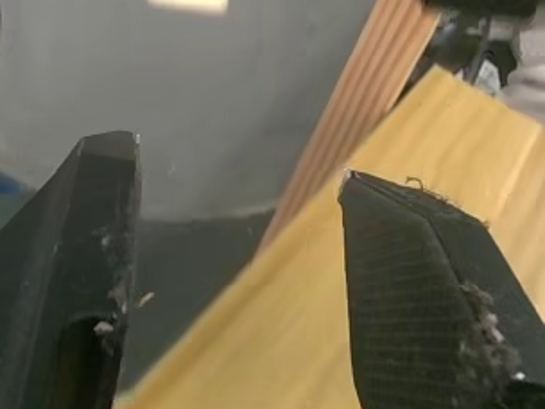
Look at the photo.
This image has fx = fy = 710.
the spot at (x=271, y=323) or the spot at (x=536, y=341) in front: the spot at (x=536, y=341)
